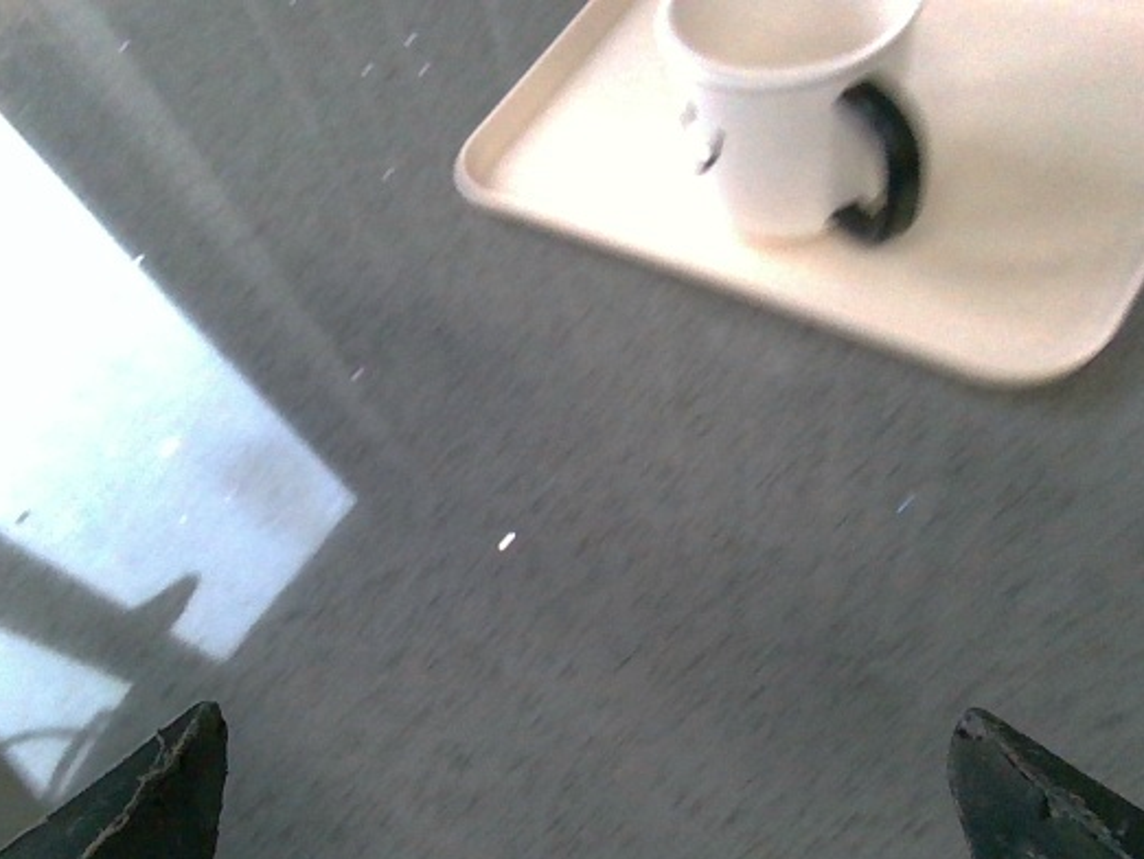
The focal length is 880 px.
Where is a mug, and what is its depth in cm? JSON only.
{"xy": [807, 143], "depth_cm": 32.1}
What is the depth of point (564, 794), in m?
0.293
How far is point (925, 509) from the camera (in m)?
0.309
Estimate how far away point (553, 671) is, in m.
0.315
